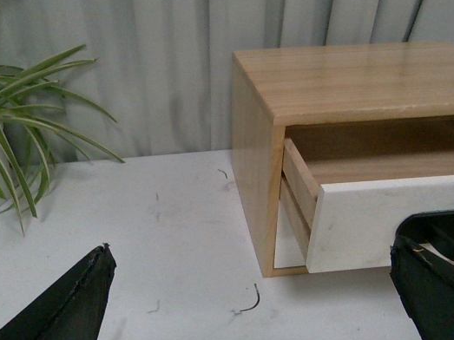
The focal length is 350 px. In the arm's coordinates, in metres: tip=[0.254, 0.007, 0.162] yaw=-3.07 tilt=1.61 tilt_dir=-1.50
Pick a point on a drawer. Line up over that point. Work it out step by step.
Drawer: pixel (358, 219)
Going straight down, the gripper lands: below the picture
Error right in the picture ~ 0.098 m
Error up in the picture ~ 0.116 m
Picture right, in the arm's axes = (cos(yaw), sin(yaw)) = (cos(-3.07), sin(-3.07)) = (-0.997, -0.072)
Picture up, in the arm's axes = (-sin(yaw), cos(yaw)) = (0.072, -0.997)
Move = error right * picture right + error up * picture up = 0.098 * (-0.997, -0.072) + 0.116 * (0.072, -0.997) = (-0.089, -0.123) m
New position = tip + move = (0.254, 0.007) + (-0.089, -0.123) = (0.165, -0.116) m
Distance to move = sqrt((-0.089)**2 + (-0.123)**2) = 0.152 m
Lined up already (within 0.02 m)? 0.152 >= 0.02, so no
